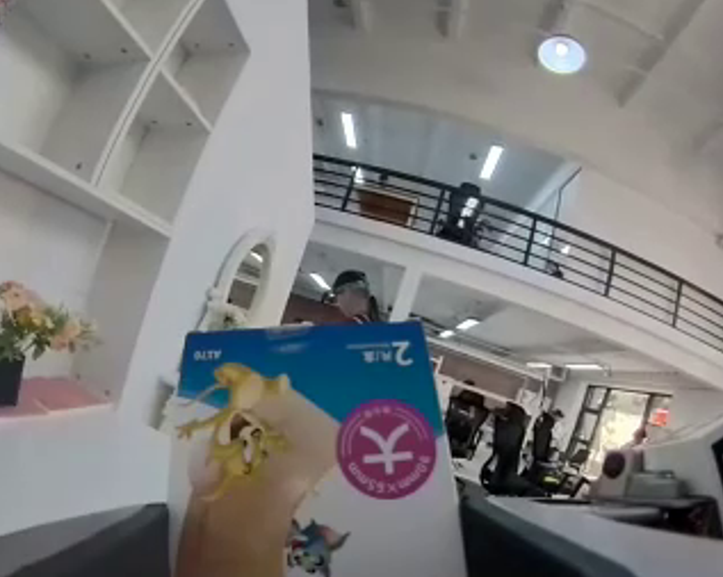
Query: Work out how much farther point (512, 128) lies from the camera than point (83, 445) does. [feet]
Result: 13.5 feet
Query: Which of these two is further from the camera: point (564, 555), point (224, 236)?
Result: Point (224, 236)
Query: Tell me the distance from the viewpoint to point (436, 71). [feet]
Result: 15.6 feet
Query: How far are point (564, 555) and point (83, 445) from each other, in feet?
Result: 2.7 feet
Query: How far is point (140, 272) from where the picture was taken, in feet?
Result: 2.7 feet
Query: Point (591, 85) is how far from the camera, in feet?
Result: 15.5 feet
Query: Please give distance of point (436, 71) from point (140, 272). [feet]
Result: 17.4 feet
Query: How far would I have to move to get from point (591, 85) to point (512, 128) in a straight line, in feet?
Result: 5.9 feet
